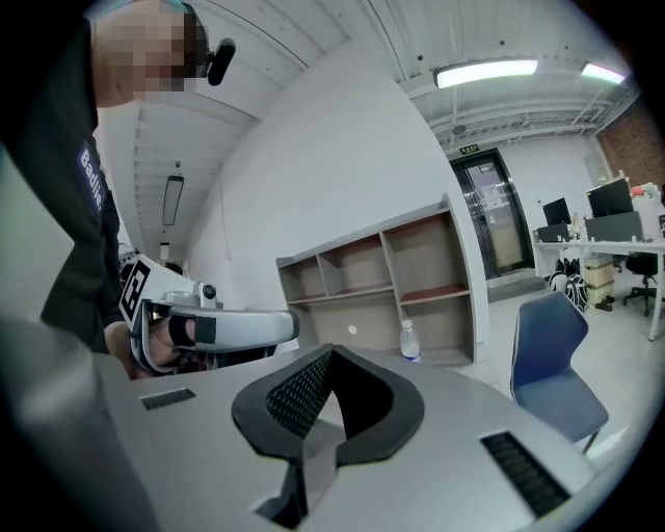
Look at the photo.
Q: From the camera, how far is the spot at x=259, y=156? [meters] Digits only.
A: 1.074
Q: Which one is farther, camera-wise: the spot at x=246, y=193 or the spot at x=350, y=200?
A: spot at x=246, y=193
Q: what depth is the spot at x=366, y=159 at
[meters] Digits only.
A: 0.646
Q: Quick one: the spot at x=372, y=127 or the spot at x=267, y=232, which is farther out from the camera?
A: spot at x=267, y=232
Q: How far is the spot at x=458, y=360 from where the picture was taken? [meters] Digits only.
A: 0.445
